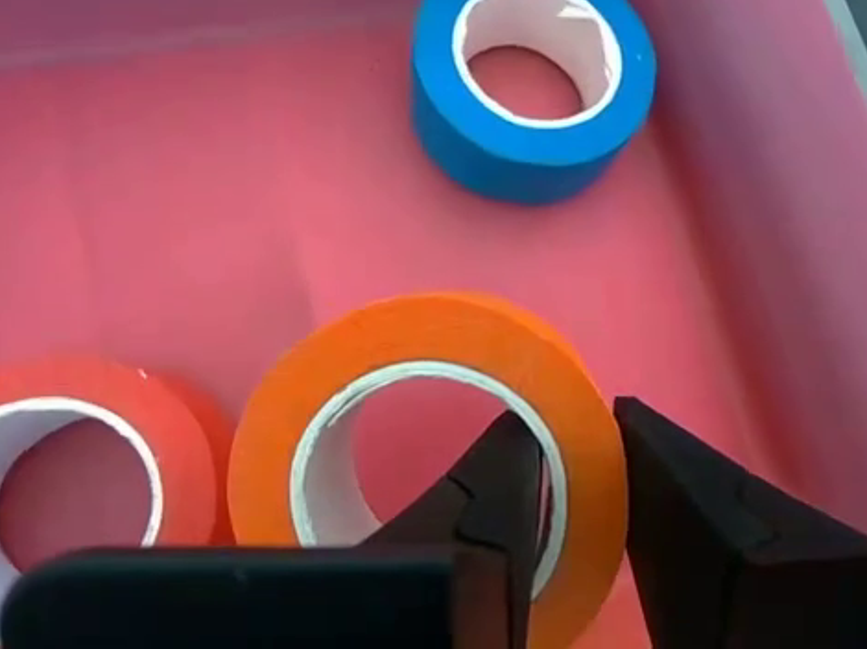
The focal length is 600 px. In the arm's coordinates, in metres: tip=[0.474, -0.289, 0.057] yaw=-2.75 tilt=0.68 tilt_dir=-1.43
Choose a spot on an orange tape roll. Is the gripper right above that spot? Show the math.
Orange tape roll: pixel (406, 428)
Where the gripper would land: (572, 420)
Error right in the image ≈ -0.029 m
Error up in the image ≈ 0.003 m
Image right, in the arm's axes = (cos(yaw), sin(yaw)) = (cos(-2.75), sin(-2.75)) = (-0.924, -0.382)
Image up, in the arm's axes = (-sin(yaw), cos(yaw)) = (0.382, -0.924)
Move = error right × image right + error up × image up = -0.029 × (-0.924, -0.382) + 0.003 × (0.382, -0.924) = (0.028, 0.008) m
New position = tip + move = (0.474, -0.289) + (0.028, 0.008) = (0.502, -0.281) m
Distance to move = √(0.028² + 0.008²) = 0.029 m
Lined up (within 0.02 m)? 0.029 ≥ 0.02, so no
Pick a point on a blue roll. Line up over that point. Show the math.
Blue roll: pixel (532, 69)
Where the gripper would land: (572, 420)
Error right in the image ≈ 0.002 m
Error up in the image ≈ 0.110 m
Image right, in the arm's axes = (cos(yaw), sin(yaw)) = (cos(-2.75), sin(-2.75)) = (-0.924, -0.382)
Image up, in the arm's axes = (-sin(yaw), cos(yaw)) = (0.382, -0.924)
Move = error right × image right + error up × image up = 0.002 × (-0.924, -0.382) + 0.110 × (0.382, -0.924) = (0.040, -0.102) m
New position = tip + move = (0.474, -0.289) + (0.040, -0.102) = (0.514, -0.391) m
Distance to move = √(0.040² + (-0.102)²) = 0.110 m
Lined up before moving (within 0.02 m)? 0.110 ≥ 0.02, so no
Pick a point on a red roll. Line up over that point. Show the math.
Red roll: pixel (59, 469)
Where the gripper would land: (572, 420)
Error right in the image ≈ -0.106 m
Error up in the image ≈ -0.007 m
Image right, in the arm's axes = (cos(yaw), sin(yaw)) = (cos(-2.75), sin(-2.75)) = (-0.924, -0.382)
Image up, in the arm's axes = (-sin(yaw), cos(yaw)) = (0.382, -0.924)
Move = error right × image right + error up × image up = -0.106 × (-0.924, -0.382) + (-0.007) × (0.382, -0.924) = (0.095, 0.047) m
New position = tip + move = (0.474, -0.289) + (0.095, 0.047) = (0.569, -0.242) m
Distance to move = √(0.095² + 0.047²) = 0.106 m
Lined up before moving (within 0.02 m)? 0.106 ≥ 0.02, so no
